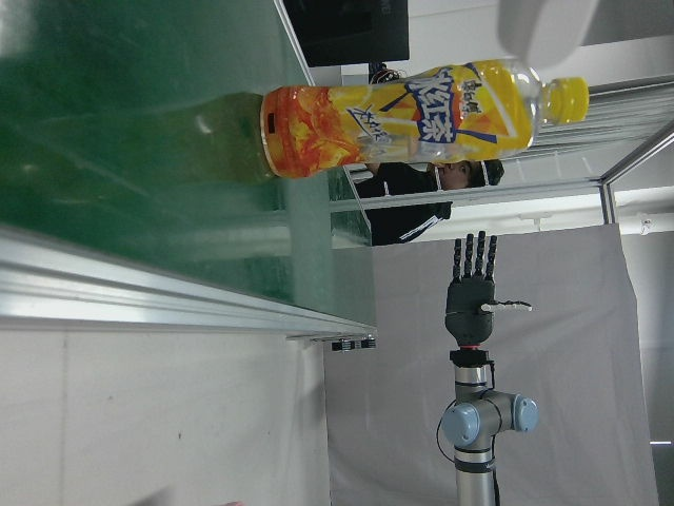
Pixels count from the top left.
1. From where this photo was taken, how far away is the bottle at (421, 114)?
From the viewpoint of this photo, the bottle at (421, 114) is 1.1 ft away.
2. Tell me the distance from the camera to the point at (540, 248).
The camera depth at the point at (540, 248) is 4.9 ft.
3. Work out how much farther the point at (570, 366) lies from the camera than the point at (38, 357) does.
Relative to the point at (38, 357), the point at (570, 366) is further back by 3.4 ft.
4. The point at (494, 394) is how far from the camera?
The z-distance from the camera to the point at (494, 394) is 3.5 ft.
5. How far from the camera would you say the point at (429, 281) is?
From the viewpoint of this photo, the point at (429, 281) is 5.0 ft away.
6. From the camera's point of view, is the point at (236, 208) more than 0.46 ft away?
yes
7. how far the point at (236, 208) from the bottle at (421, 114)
A string stretched from the point at (236, 208) to the bottle at (421, 114) would measure 0.5 ft.
